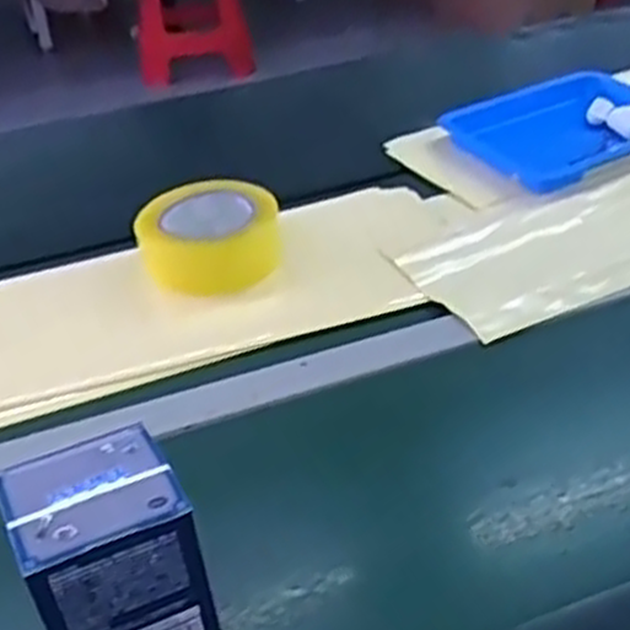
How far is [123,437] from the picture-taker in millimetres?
476

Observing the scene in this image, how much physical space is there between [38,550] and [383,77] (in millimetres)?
1027

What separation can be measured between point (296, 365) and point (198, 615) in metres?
0.246

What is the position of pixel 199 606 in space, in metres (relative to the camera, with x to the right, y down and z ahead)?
(-0.060, 0.151, 0.461)

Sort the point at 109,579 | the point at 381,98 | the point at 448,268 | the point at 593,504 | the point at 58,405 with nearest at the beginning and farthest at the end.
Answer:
the point at 109,579
the point at 593,504
the point at 58,405
the point at 448,268
the point at 381,98

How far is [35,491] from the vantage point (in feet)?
1.451

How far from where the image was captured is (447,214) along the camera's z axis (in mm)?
860

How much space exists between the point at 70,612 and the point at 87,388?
0.279 meters

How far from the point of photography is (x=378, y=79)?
131.6cm

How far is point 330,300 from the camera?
2.587 feet

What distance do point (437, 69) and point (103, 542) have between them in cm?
103.2

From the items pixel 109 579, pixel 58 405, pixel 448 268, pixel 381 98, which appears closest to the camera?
pixel 109 579

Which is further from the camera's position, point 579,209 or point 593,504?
point 579,209

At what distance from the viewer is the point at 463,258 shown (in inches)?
30.80

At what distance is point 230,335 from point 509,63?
737 mm

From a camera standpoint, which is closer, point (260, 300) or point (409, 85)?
point (260, 300)

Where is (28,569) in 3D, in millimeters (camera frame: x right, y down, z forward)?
(-130, 115, 408)

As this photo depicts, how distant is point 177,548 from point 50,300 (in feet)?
1.158

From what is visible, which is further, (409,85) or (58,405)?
(409,85)

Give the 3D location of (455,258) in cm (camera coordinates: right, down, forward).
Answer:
(12.0, -4.7, 78.2)

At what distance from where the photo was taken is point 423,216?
0.862 meters

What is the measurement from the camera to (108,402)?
2.170ft

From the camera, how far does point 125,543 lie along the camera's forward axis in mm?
422
